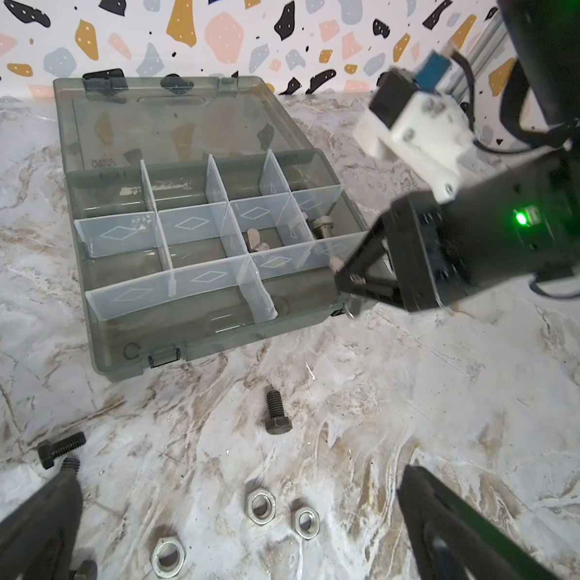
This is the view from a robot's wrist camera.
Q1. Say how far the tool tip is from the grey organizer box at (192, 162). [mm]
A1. The gap is 332mm.

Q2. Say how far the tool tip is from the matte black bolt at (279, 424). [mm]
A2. The gap is 195mm.

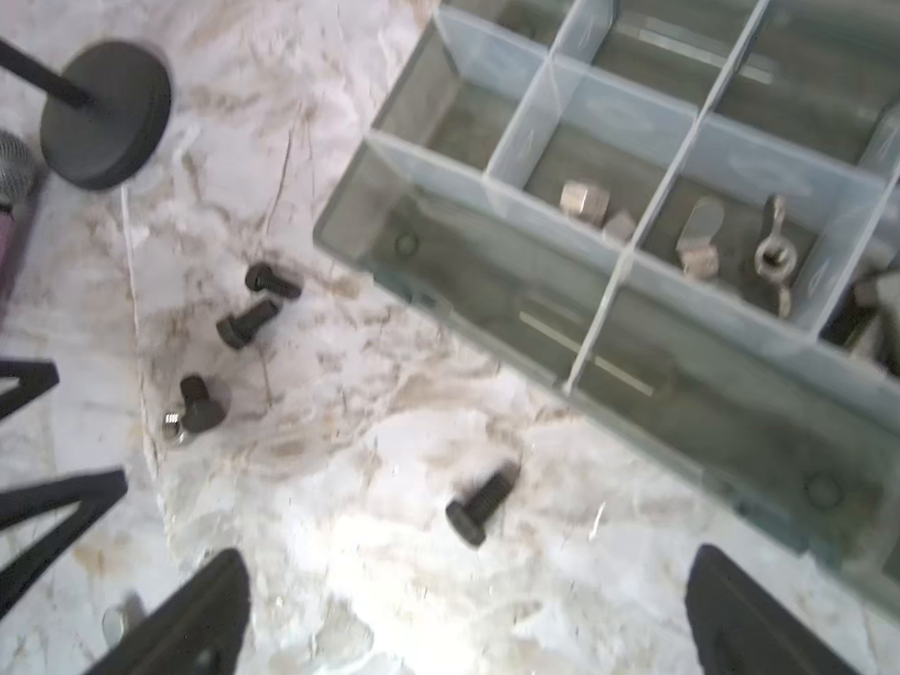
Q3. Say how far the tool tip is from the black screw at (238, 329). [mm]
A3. The gap is 242mm.

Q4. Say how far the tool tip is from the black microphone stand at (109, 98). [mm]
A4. The gap is 419mm.

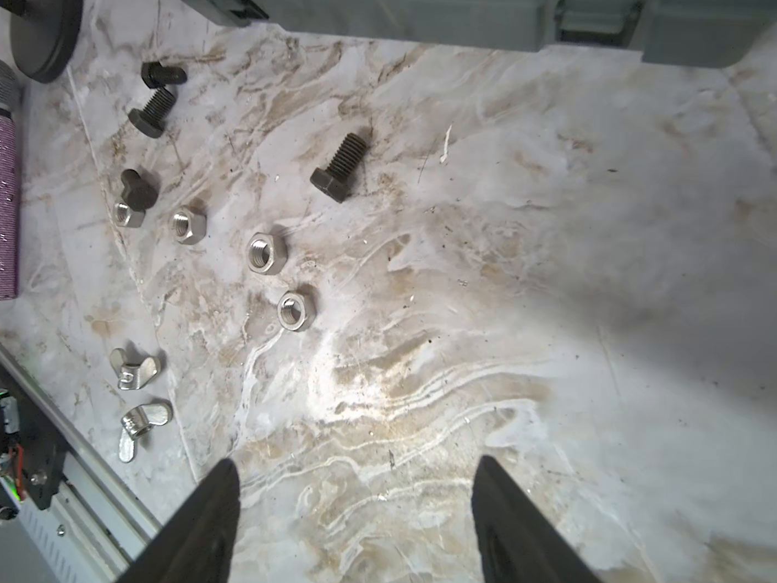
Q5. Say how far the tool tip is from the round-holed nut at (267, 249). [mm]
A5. The gap is 170mm.

